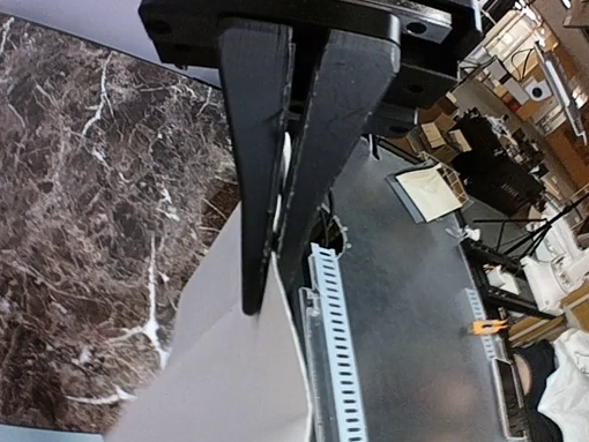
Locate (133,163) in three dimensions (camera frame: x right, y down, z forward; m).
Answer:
(-0.184, -0.067, 0.426)

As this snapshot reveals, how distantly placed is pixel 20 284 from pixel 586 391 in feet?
3.609

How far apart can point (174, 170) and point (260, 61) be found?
0.389 m

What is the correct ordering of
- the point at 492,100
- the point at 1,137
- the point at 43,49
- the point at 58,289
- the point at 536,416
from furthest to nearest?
the point at 492,100 > the point at 536,416 > the point at 43,49 > the point at 1,137 > the point at 58,289

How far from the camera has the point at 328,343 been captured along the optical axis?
436 millimetres

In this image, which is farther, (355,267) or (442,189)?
(442,189)

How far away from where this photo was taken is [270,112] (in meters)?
0.096

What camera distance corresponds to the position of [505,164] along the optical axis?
313.3cm

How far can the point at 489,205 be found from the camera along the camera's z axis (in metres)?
3.494

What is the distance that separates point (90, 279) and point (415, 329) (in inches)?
17.09

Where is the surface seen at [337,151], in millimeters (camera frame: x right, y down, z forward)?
(11, -17, 99)

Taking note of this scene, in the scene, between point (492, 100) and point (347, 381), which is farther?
point (492, 100)

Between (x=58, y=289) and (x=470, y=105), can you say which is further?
(x=470, y=105)

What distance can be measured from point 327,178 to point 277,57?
3.3cm

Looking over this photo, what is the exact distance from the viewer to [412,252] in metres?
0.656

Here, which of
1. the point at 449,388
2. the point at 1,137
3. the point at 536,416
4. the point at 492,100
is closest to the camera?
the point at 1,137

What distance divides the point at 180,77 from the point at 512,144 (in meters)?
3.588

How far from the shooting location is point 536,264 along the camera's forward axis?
0.898 meters

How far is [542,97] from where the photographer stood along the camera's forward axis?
72.2 cm

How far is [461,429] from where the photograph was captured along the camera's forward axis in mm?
477

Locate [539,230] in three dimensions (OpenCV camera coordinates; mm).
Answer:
(2082, 70, 2926)

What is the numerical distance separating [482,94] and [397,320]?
13.829ft

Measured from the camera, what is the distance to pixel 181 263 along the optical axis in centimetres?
38.9
